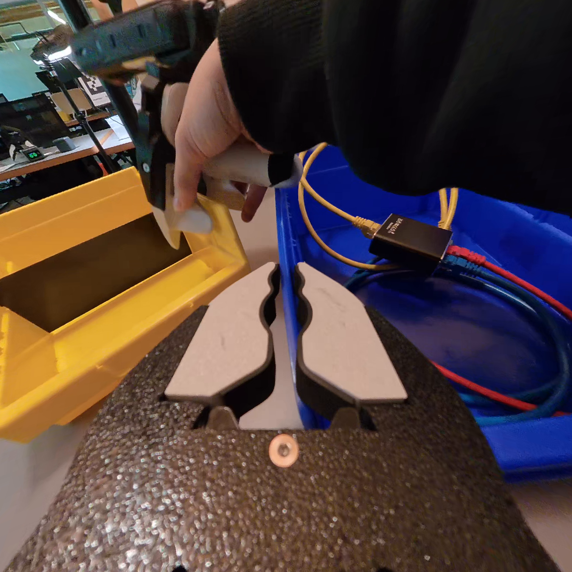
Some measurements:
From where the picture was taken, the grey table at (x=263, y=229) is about 37.0 centimetres away.
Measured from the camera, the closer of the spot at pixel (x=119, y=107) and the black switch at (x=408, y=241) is the black switch at (x=408, y=241).
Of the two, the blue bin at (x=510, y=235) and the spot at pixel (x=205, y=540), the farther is the blue bin at (x=510, y=235).
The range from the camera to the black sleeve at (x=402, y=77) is 8.2 centimetres.
